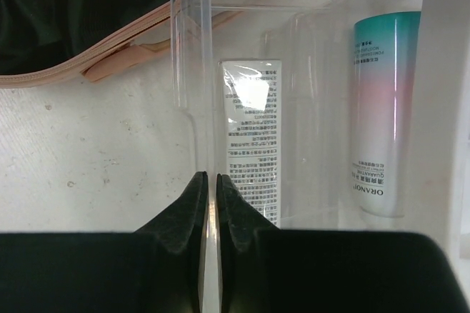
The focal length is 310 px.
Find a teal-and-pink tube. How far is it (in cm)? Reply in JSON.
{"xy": [381, 114], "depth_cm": 19.7}
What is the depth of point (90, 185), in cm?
31.6
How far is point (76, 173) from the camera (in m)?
0.311
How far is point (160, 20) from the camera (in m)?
0.207
